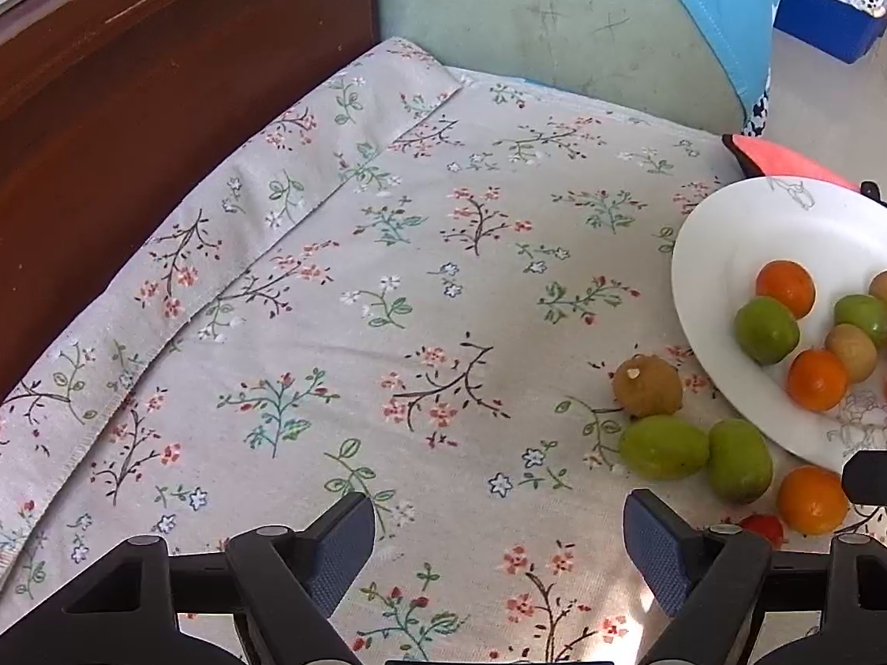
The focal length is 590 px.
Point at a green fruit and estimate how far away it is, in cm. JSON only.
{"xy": [660, 448], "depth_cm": 22.5}
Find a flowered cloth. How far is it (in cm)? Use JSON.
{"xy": [398, 298], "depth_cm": 29.2}
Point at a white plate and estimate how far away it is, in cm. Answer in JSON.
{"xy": [845, 237], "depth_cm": 32.3}
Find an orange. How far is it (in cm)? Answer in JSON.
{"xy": [810, 498], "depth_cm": 21.1}
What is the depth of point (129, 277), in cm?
24.7
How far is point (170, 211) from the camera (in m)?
0.29
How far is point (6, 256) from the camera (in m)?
0.19
